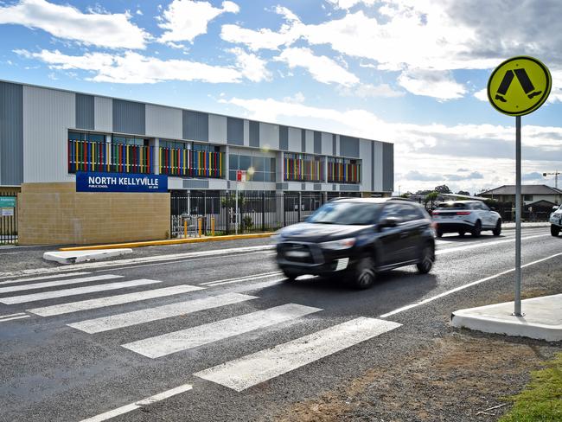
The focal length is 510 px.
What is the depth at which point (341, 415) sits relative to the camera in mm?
3926

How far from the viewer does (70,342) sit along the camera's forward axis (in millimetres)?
5875

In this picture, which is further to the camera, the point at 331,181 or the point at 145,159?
the point at 331,181

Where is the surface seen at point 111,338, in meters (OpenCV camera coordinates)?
(-1.99, 1.50, 6.02)

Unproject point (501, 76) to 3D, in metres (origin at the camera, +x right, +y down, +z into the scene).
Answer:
(2.74, -1.67, 6.35)

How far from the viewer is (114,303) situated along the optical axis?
8023 millimetres

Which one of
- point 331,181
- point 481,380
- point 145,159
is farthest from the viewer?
point 331,181

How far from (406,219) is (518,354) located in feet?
17.9

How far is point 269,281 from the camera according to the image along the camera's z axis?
1012 cm

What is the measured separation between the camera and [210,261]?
45.2 ft

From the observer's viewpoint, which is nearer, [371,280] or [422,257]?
[371,280]

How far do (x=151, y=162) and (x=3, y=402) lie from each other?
119ft

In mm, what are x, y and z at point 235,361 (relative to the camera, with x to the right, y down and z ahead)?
(-463, 1530, 5215)

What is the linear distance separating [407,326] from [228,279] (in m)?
4.62

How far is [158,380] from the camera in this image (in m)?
4.68

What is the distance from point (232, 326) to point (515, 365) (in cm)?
333

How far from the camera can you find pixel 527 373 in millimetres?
4758

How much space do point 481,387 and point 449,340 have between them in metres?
1.53

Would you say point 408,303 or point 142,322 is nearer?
point 142,322

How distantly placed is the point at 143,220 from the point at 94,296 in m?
12.8

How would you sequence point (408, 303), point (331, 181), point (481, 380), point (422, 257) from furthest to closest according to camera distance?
point (331, 181) → point (422, 257) → point (408, 303) → point (481, 380)

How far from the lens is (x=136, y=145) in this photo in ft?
126

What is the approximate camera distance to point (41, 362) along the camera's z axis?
203 inches
